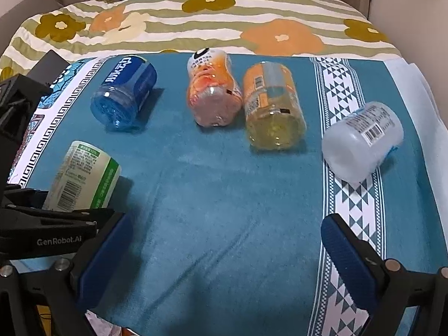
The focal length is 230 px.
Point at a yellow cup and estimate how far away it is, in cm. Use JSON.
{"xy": [272, 105], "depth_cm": 20.0}
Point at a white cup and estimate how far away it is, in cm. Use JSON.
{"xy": [363, 141], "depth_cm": 16.9}
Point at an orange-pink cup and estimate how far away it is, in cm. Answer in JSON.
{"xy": [212, 92], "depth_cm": 22.2}
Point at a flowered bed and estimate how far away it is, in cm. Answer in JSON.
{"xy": [209, 19], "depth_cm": 81.5}
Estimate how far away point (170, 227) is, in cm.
20.3
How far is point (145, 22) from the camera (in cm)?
86.7
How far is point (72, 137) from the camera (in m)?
0.29
